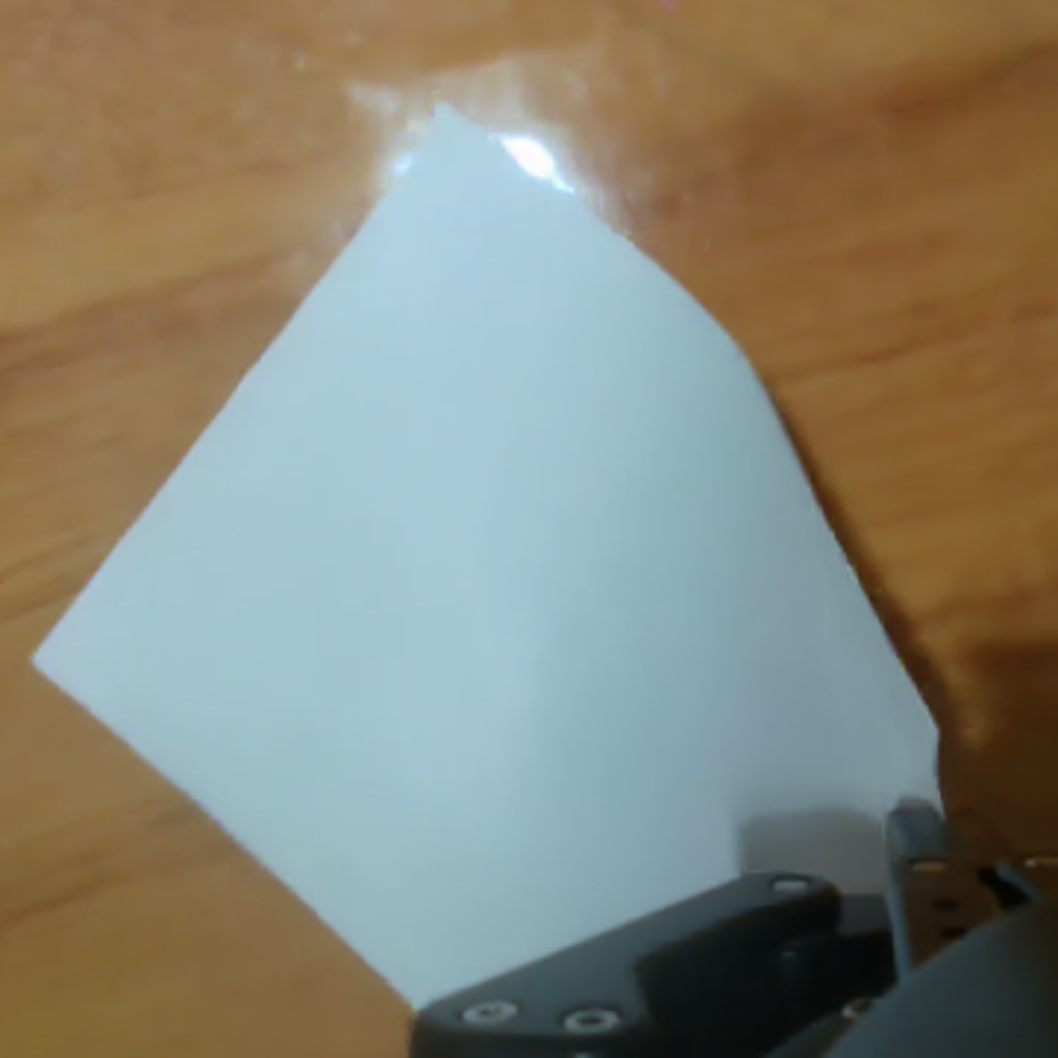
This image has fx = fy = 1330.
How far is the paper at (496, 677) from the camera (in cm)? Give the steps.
Actual size ~ 20.7 cm
Edges: (299, 897), (759, 386)
Size in the image = sqrt((759 - 299)**2 + (897 - 386)**2) = 688 px
Distance = focal length * actual size / size in the image = 1330 * 20.7 / 688 = 40.0 cm
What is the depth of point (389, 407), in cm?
39.0
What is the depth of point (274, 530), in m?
0.394
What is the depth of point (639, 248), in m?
0.398
